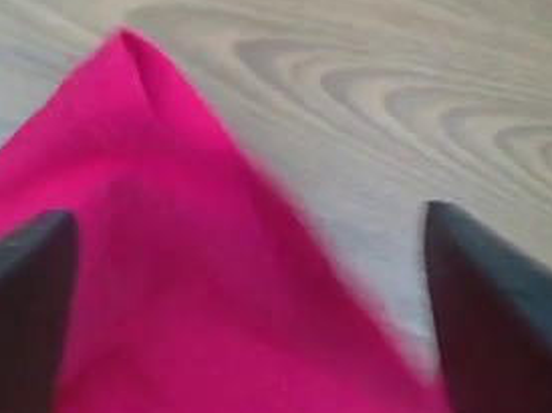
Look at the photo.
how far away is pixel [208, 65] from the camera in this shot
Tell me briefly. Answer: The camera sees pixel [208, 65] at a depth of 24.9 cm.
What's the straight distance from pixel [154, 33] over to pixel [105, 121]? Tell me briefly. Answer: A straight line from pixel [154, 33] to pixel [105, 121] would be 3.3 cm long.
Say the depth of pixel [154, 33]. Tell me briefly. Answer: Along the camera's viewing axis, pixel [154, 33] is 24.6 cm out.
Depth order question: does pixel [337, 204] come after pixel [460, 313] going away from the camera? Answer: Yes.
